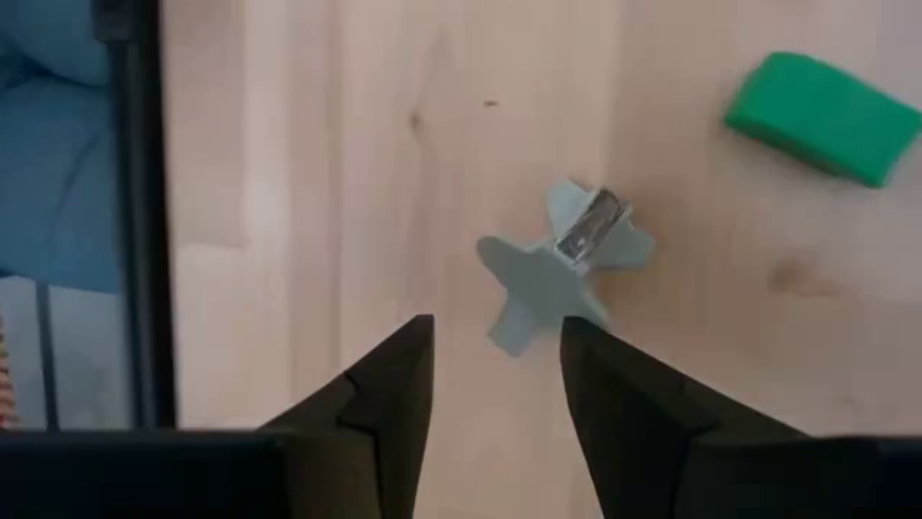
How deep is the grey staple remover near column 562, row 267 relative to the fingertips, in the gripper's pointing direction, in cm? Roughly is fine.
3 cm or so.
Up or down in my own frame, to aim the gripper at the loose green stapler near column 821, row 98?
Move the gripper up.
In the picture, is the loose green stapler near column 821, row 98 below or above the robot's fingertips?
The loose green stapler near column 821, row 98 appears above the robot's fingertips in the picture.
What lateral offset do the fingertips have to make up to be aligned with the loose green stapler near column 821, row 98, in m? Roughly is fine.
0.07 m to the right, roughly.
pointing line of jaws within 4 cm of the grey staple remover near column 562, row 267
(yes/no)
yes
